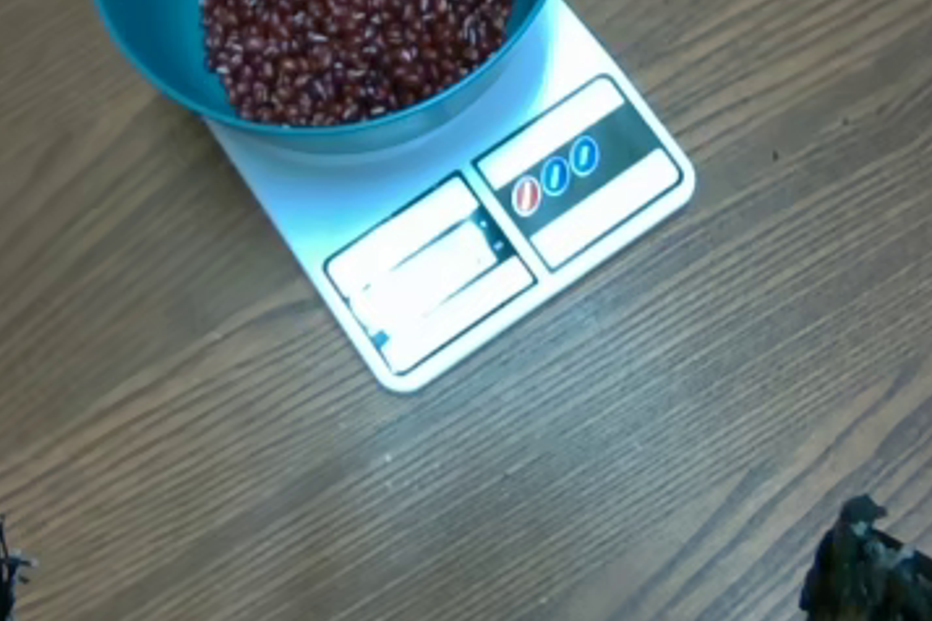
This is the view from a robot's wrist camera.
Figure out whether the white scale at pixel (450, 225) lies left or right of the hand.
That's right.

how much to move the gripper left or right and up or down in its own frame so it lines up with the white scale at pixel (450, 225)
The gripper should go 1.2 cm right and 6.5 cm down.

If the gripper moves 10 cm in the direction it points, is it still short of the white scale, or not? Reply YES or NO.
YES

